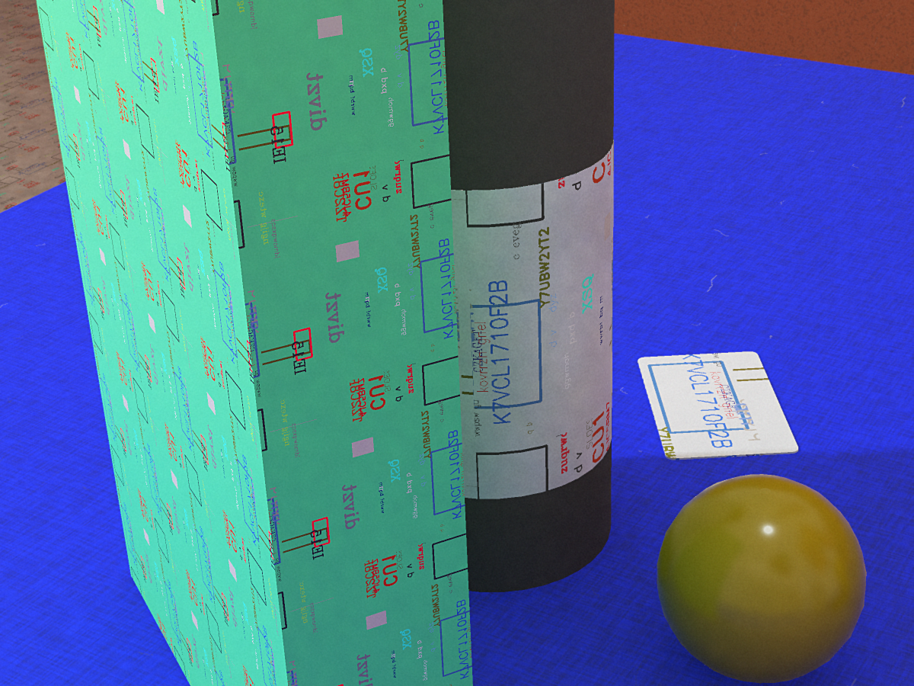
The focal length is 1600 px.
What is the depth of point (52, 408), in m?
0.704
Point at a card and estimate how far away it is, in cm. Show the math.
Pixel: (715, 406)
Edges: (651, 409), (778, 402)
Span in pixels = √((778 − 651)² + (409 − 402)²) = 127 px
Real span ≈ 5.4 cm
Distance from the camera = focal length × real span ÷ span in pixels = 1600 × 5.4 ÷ 127 = 68.0 cm
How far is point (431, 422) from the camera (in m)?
0.394
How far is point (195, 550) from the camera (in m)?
0.472
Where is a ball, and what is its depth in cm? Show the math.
Pixel: (761, 578)
Edges: (656, 578), (865, 578)
Span in pixels = 865 − 656 = 209 px
Real span ≈ 6.5 cm
Distance from the camera = focal length × real span ÷ span in pixels = 1600 × 6.5 ÷ 209 = 49.8 cm
